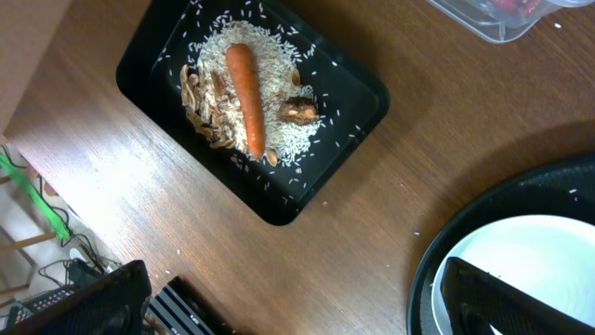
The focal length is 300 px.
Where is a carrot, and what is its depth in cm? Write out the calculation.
Location: (240, 60)
Edge pixels: (236, 44), (263, 152)
Span in the image = sqrt((263 - 236)^2 + (152 - 44)^2) = 111 px
Real span ≈ 11.9 cm
Distance = focal length * real span / span in the image = 300 * 11.9 / 111 = 32.2 cm
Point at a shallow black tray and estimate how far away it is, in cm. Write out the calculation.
Location: (155, 56)
Edge pixels: (188, 150), (302, 21)
Span in the image = sqrt((302 - 188)^2 + (150 - 21)^2) = 172 px
Real span ≈ 19.5 cm
Distance = focal length * real span / span in the image = 300 * 19.5 / 172 = 34.0 cm
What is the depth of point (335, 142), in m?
0.339
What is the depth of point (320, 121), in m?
0.338
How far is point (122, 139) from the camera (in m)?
0.410
